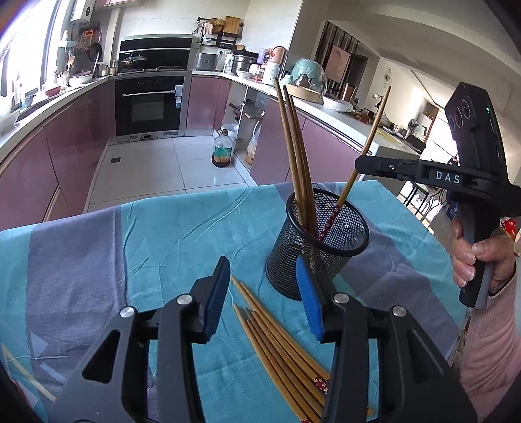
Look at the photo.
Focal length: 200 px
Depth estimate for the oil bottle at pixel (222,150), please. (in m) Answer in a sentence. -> The oil bottle at pixel (222,150) has a depth from the camera of 1.711 m.
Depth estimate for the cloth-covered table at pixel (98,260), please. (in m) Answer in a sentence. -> The cloth-covered table at pixel (98,260) has a depth from the camera of 0.175 m.
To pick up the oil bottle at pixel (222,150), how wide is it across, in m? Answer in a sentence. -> To fit around the oil bottle at pixel (222,150), the fingers should spread 0.181 m.
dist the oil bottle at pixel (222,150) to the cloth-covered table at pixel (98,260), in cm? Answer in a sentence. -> As the crow flies, the oil bottle at pixel (222,150) to the cloth-covered table at pixel (98,260) is 165.5 cm.
